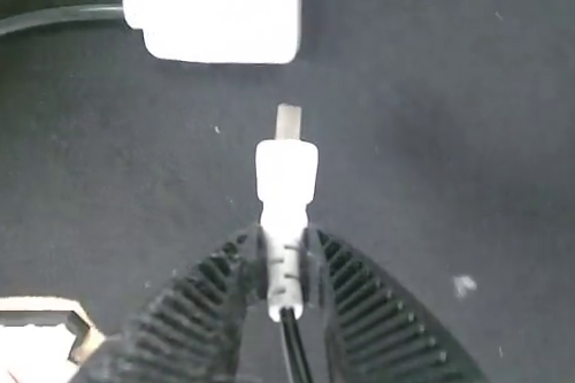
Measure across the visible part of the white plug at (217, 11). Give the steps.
Actual size ≈ 5.8 cm
Edge pixels: (124, 11), (300, 11)
Apparent size = 300 - 124 = 176 px
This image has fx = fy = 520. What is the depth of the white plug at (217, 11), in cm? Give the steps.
Distance = focal length · actual size / apparent size = 520 · 5.8 / 176 = 17.1 cm
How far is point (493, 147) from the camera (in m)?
0.203
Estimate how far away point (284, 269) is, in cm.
13.1
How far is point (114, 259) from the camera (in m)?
0.235
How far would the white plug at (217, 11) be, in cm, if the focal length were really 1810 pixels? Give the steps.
Distance = focal length · actual size / apparent size = 1810 · 5.8 / 176 = 59.6 cm
